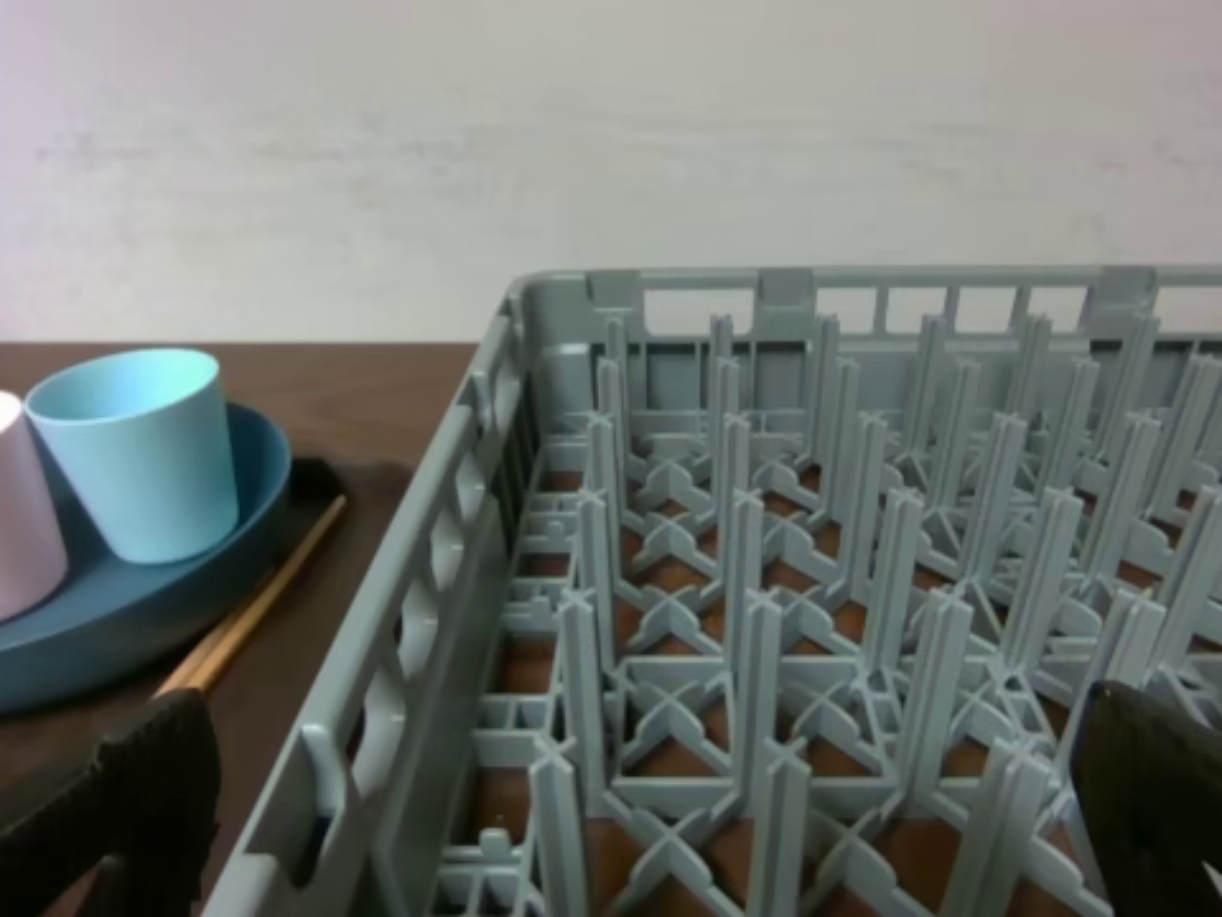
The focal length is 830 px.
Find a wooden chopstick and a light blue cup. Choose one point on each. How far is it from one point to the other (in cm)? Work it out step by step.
Wooden chopstick: pixel (222, 648), depth ≈ 33.4 cm
Light blue cup: pixel (171, 462), depth ≈ 35.2 cm
Offset in the image plane ≈ 8.2 cm
Depth offset = 35.2 − 33.4 = 1.8 cm
Straight-line distance = √(offset in the image plane² + depth offset²) = √(8.2² + 1.8²) = 8.4 cm
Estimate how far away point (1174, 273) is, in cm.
43.9
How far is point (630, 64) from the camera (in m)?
0.522
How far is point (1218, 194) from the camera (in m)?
0.542
